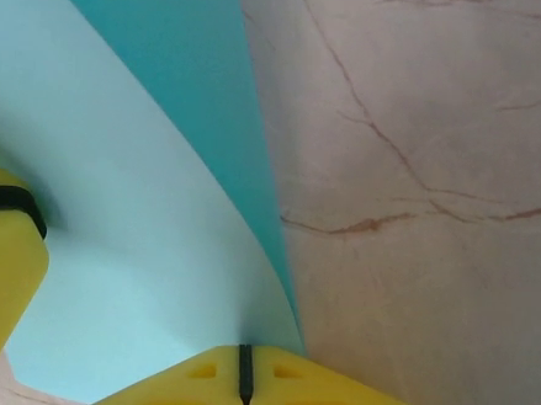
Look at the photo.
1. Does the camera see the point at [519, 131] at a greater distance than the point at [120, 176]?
No
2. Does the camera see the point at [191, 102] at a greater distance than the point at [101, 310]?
No
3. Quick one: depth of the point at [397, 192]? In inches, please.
Maybe 2.7 inches.
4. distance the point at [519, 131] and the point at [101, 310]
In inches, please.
They're about 3.6 inches apart.
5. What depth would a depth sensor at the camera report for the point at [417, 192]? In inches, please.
2.6 inches, roughly.
